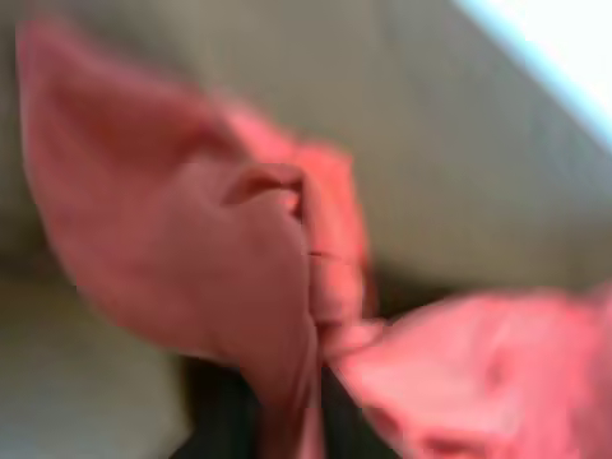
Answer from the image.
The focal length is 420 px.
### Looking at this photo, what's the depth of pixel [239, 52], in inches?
Maybe 9 inches.

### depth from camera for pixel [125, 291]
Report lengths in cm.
Looks like 15 centimeters.

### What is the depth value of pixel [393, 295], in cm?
It's about 27 centimeters away.

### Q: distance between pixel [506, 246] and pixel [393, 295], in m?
Best guess: 0.17 meters.

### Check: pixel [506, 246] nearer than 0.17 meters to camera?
Nope

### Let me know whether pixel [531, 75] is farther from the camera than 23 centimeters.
Yep

